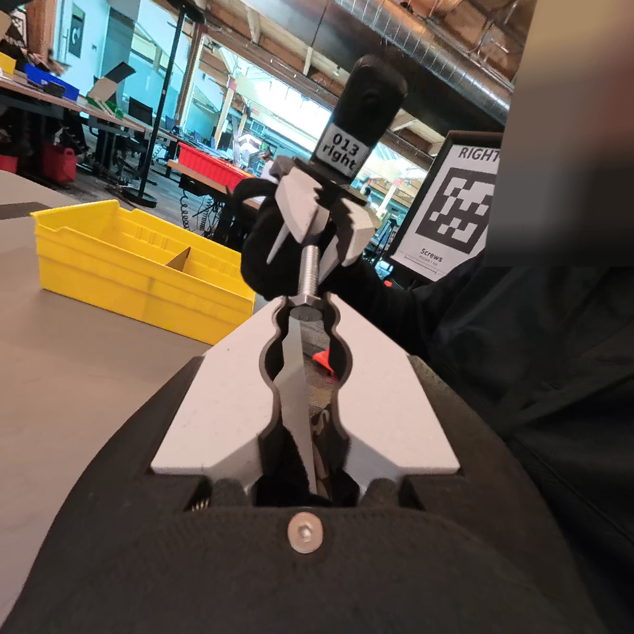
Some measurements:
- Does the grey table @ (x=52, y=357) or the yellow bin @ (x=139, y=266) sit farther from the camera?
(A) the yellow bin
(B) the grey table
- (A)
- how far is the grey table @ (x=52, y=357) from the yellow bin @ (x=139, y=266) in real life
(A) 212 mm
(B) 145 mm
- (B)
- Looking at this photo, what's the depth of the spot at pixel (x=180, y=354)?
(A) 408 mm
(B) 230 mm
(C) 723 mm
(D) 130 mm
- (A)
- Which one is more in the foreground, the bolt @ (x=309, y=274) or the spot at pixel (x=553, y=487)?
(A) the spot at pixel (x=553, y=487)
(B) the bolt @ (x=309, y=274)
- (B)
